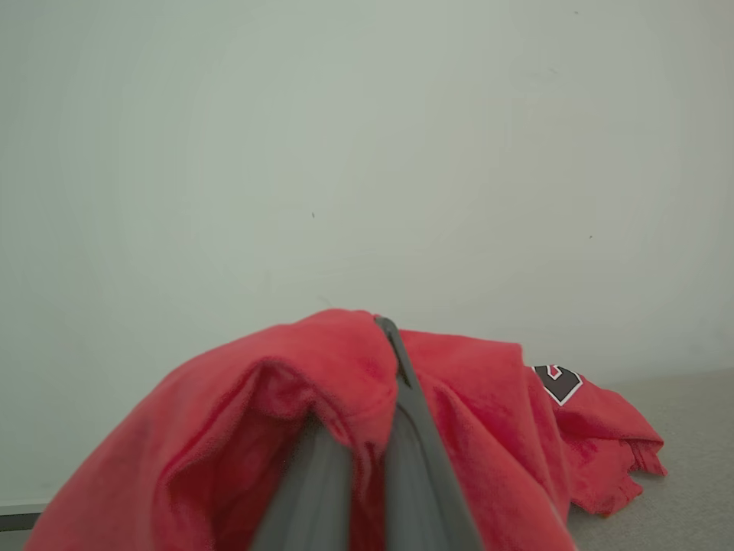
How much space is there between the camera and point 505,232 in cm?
71.3

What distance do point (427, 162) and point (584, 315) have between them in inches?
18.37

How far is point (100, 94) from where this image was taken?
0.59m

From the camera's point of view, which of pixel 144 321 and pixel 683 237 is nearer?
pixel 144 321

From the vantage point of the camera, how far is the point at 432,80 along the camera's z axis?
25.48 inches

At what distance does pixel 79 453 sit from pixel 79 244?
0.40 meters

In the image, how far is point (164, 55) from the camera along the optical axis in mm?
589

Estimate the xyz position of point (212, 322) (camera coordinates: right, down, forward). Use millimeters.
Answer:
(-280, 85, 670)

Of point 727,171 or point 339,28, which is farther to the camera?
point 727,171

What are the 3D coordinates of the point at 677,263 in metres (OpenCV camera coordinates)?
(0.670, -0.027, 0.777)

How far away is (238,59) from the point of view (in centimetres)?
60.3

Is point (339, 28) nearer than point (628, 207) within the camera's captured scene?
Yes

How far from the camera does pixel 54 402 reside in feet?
2.15

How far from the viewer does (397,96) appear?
0.64 meters

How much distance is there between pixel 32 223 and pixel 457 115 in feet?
2.38

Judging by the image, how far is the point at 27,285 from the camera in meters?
0.62

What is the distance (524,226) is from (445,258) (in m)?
0.17

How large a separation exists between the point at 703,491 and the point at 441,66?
0.67 meters

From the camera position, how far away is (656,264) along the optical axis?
2.531 feet

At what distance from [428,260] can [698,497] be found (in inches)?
19.73

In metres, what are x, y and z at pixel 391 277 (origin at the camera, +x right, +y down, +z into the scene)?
(0.044, 0.004, 0.700)
